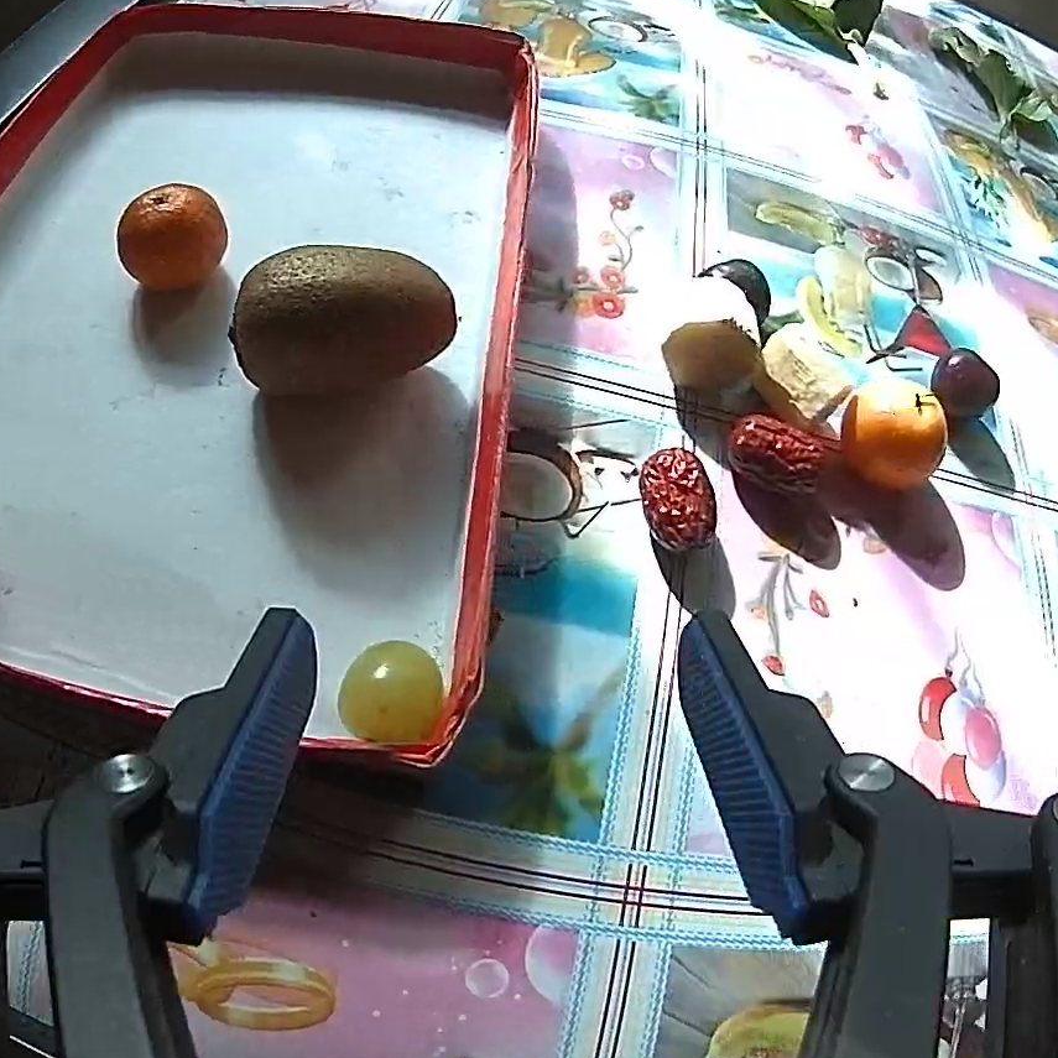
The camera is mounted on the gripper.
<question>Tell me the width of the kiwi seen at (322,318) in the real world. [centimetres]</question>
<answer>3.8 cm</answer>
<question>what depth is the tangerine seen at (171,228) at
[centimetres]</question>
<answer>21.2 cm</answer>
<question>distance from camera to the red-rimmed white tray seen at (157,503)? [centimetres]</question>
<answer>19.2 cm</answer>
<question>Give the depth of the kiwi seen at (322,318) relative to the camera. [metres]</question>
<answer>0.185 m</answer>
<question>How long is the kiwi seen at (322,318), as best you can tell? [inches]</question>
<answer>2.3 in</answer>
